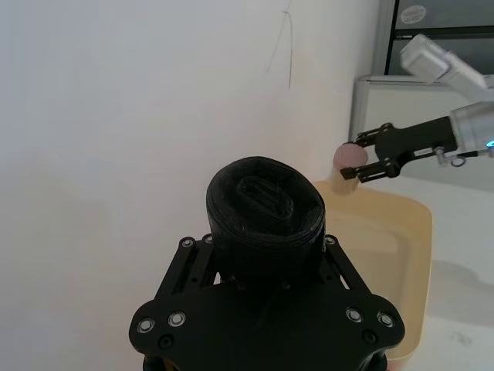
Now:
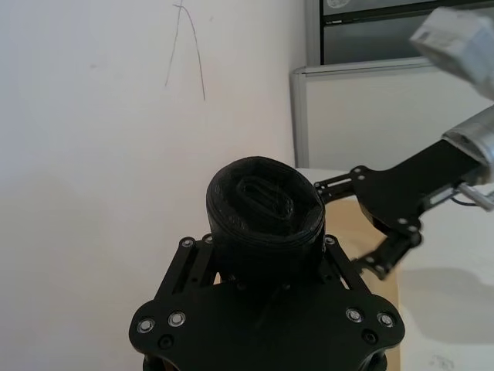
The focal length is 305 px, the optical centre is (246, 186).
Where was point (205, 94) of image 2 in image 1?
[289, 87]
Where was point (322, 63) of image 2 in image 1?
[386, 73]
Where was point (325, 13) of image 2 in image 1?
[397, 27]
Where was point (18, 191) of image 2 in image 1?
[181, 130]
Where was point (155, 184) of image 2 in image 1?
[247, 149]
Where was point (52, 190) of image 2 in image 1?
[195, 135]
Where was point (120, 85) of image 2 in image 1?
[241, 71]
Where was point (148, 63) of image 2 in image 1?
[259, 58]
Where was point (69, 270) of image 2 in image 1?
[193, 193]
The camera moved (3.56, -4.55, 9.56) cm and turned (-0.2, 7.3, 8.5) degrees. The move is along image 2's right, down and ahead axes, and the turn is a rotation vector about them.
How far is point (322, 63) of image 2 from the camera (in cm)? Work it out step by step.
Match in image 1: (386, 73)
Lens distortion: small
With the camera's turn undone = (386, 73) rotated by (0.2, -7.3, -8.5) degrees = (324, 61)
Shift in x = 324 − 322 = 2 px, too small to triangulate
Depth by eye ≈ 95.5 cm
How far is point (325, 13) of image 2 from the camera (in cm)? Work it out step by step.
Match in image 1: (397, 27)
Lens distortion: small
With the camera's turn undone = (397, 27) rotated by (0.2, -7.3, -8.5) degrees = (328, 16)
Shift in x = 328 − 325 = 3 px, too small to triangulate
Depth by eye ≈ 86.6 cm
